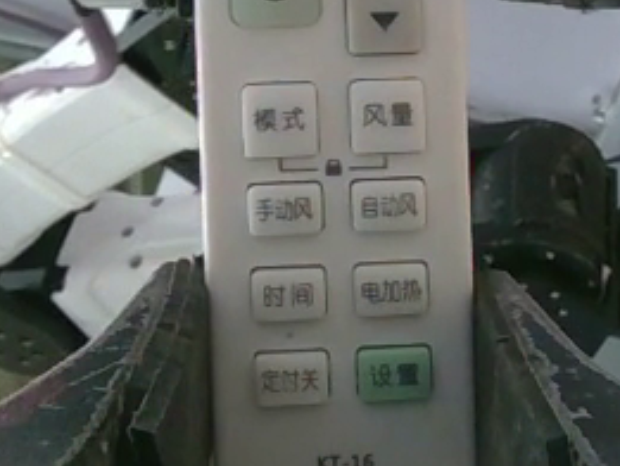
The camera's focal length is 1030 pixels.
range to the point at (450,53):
134 millimeters
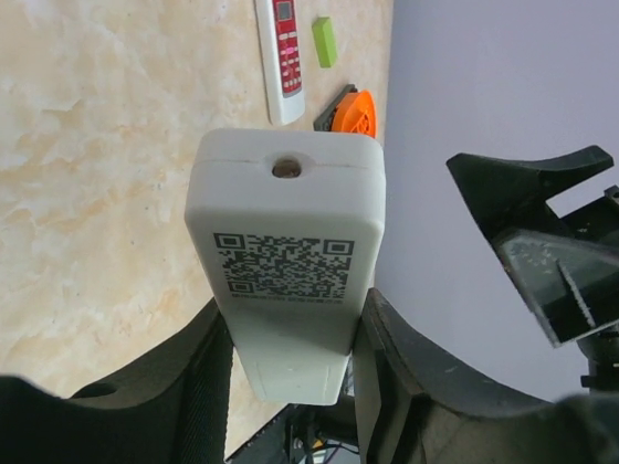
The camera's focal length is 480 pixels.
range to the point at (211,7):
371 millimeters
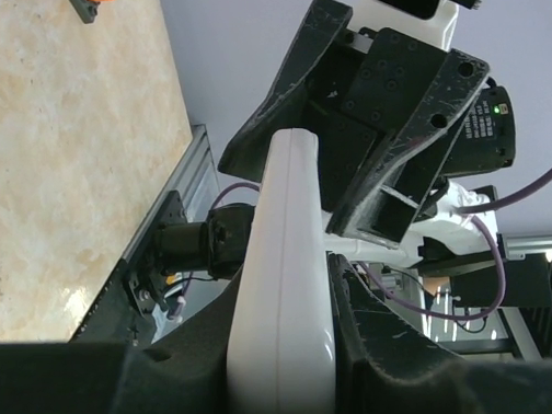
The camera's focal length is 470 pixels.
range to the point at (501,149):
300 millimeters
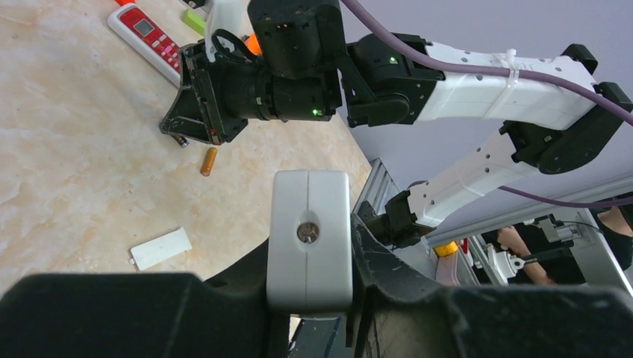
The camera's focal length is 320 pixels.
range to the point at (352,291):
76 millimeters
